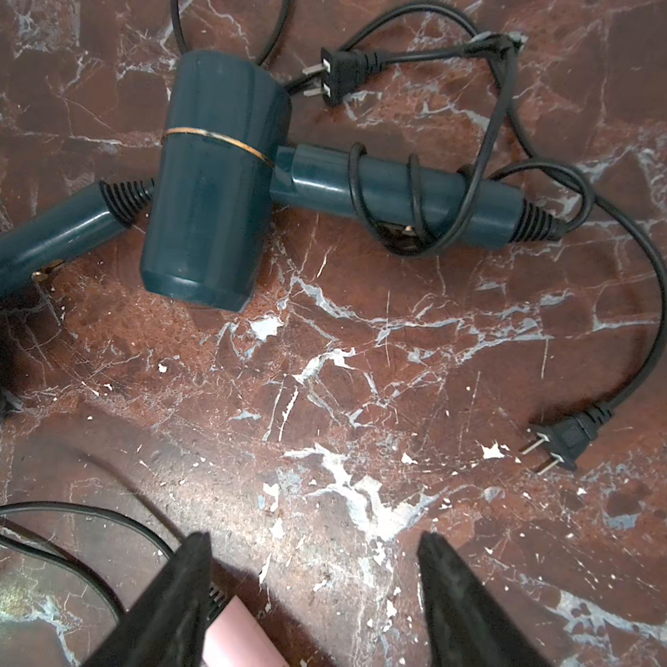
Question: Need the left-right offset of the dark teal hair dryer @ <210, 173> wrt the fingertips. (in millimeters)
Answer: 53 millimetres left.

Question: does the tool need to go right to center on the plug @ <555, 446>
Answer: Yep.

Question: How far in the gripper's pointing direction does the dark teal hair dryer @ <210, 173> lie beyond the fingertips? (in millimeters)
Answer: Roughly 142 millimetres.

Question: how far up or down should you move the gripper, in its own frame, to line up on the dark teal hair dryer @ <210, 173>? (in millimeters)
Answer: 72 millimetres up.

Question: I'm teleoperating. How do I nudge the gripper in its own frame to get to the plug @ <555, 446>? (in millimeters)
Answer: 134 millimetres right / 55 millimetres down / 98 millimetres forward.

